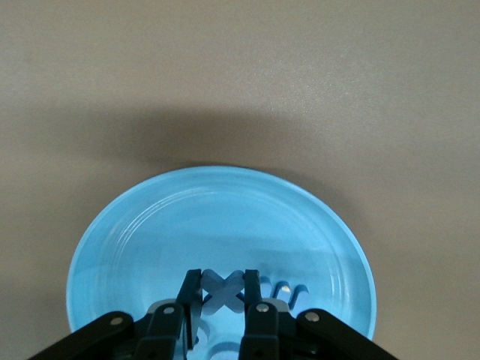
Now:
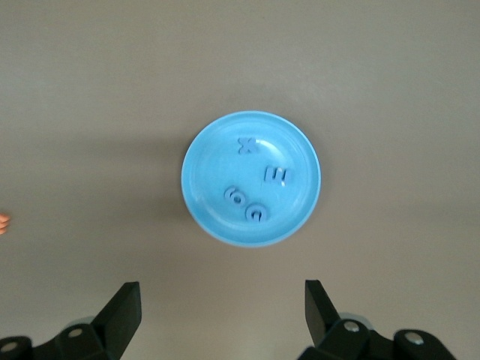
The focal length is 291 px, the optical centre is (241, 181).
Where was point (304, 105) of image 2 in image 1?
[349, 157]
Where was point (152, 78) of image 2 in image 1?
[12, 66]
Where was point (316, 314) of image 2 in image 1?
on the gripper
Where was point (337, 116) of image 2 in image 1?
[420, 187]
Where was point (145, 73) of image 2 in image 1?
out of view
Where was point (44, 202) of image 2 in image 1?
out of view
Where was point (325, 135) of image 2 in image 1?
[388, 224]
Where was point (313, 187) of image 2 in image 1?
hidden
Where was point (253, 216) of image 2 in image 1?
out of view
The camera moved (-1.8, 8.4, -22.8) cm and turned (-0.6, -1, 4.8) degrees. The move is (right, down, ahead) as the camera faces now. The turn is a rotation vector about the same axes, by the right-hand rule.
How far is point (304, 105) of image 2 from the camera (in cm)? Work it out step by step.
In image 1: (349, 157)
Lens distortion: small
Corrected for the turn = (349, 157) rotated by (0.6, 1, -4.8) degrees = (352, 145)
Shift in x = 352 - 304 = 48 px
Pixels from centre = 352 - 241 = 111 px
Depth = (focal length * move right - pixels from centre * move ahead) / shift = (291 * (-1.8) - 111 * (-22.8)) / 48 = (-523.8 - (-2530.8)) / 48 = 2007 / 48 = 41.8 cm
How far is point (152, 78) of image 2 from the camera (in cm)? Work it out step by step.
In image 1: (12, 66)
Lens distortion: small
Corrected for the turn = (12, 66) rotated by (0.6, 1, -4.8) degrees = (10, 83)
Shift in x = 10 - 152 = -142 px
Pixels from centre = 10 - 241 = -231 px
Depth = (focal length * move right - pixels from centre * move ahead) / shift = (291 * (-1.8) - (-231) * (-22.8)) / (-142) = (-523.8 - 5266.8) / (-142) = -5790.6 / (-142) = 40.8 cm
